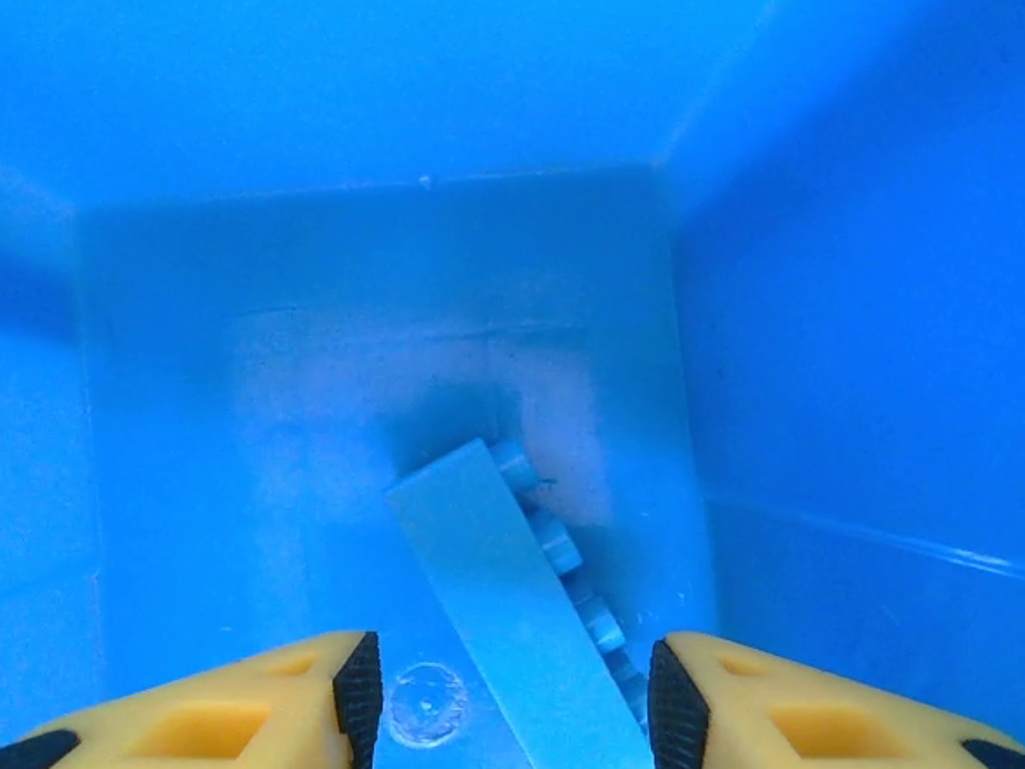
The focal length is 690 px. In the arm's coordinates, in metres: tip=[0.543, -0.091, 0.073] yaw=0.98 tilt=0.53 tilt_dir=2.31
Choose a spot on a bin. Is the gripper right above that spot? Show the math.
Bin: at (730, 251)
Where the gripper would land: (501, 629)
Gap right in the picture ≈ 0.042 m
Gap up in the picture ≈ 0.064 m
Picture right, in the arm's axes = (cos(yaw), sin(yaw)) = (cos(0.98), sin(0.98)) = (0.557, 0.830)
Picture up, in the arm's axes = (-sin(yaw), cos(yaw)) = (-0.830, 0.557)
Move = gap right · picture right + gap up · picture up = 0.042 · (0.557, 0.830) + 0.064 · (-0.830, 0.557) = (-0.030, 0.071) m
New position = tip + move = (0.543, -0.091) + (-0.030, 0.071) = (0.513, -0.020) m
Length of the move = √((-0.030)² + 0.071²) = 0.077 m
Lined up (within 0.02 m)? 0.077 ≥ 0.02, so no
